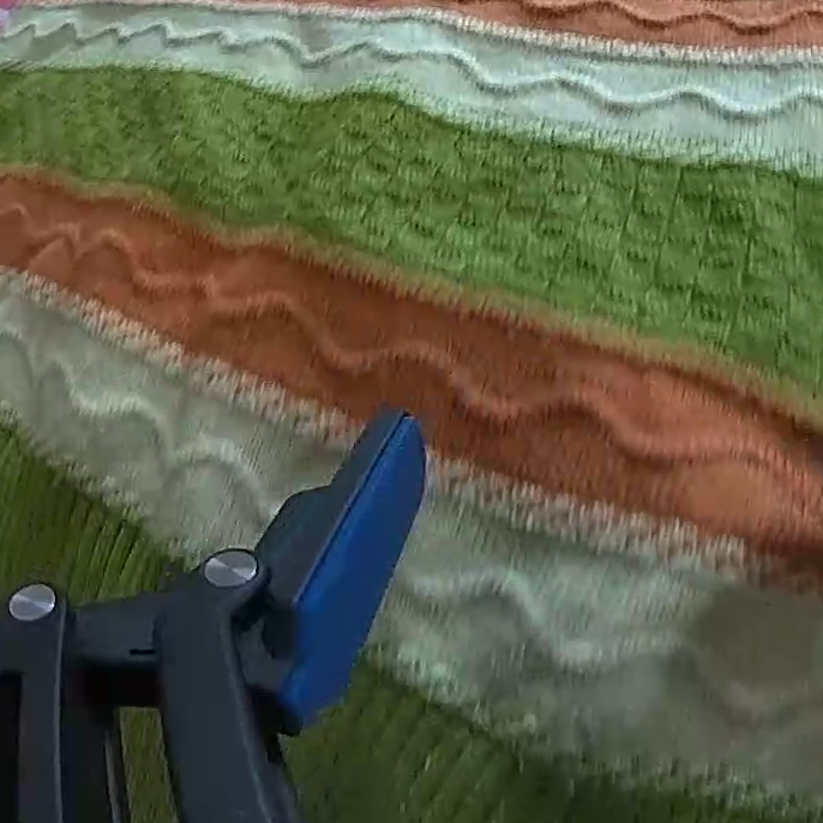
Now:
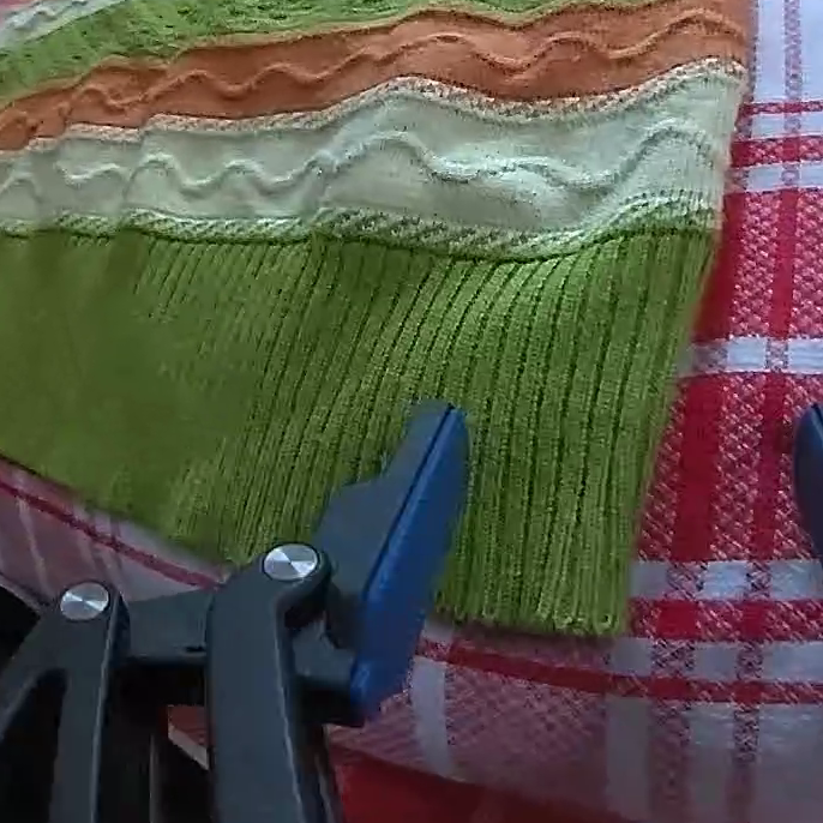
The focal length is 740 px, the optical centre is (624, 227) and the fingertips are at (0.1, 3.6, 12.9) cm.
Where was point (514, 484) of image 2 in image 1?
out of view
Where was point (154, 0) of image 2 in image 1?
[218, 92]
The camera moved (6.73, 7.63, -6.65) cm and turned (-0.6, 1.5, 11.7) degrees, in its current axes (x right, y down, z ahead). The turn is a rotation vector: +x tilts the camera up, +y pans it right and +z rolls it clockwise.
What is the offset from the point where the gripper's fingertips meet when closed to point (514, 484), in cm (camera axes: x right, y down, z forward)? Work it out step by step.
Same point in image 1: out of view, so can't triangulate
Depth by eye ~ 11.6 cm
Right of the camera ~ -1.8 cm
Down from the camera ~ 4.2 cm
From the fingertips = (right, down, depth) - fingertips = (-1.8, 4.2, 11.6) - (0.1, 3.6, 12.9) = (-1.9, 0.6, -1.3) cm
If I closed now, would that point be between the fingertips? yes
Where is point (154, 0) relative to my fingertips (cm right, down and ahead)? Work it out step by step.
Same point in image 1: (218, 92)
Lens distortion: too large to triangulate
Depth by eye ~ 24.3 cm
Right of the camera ~ -19.0 cm
Down from the camera ~ -9.2 cm
From the fingertips = (right, down, depth) - fingertips = (-19.0, -9.2, 24.3) - (0.1, 3.6, 12.9) = (-19.1, -12.8, 11.4) cm
If I closed now, would that point be between the fingertips? no
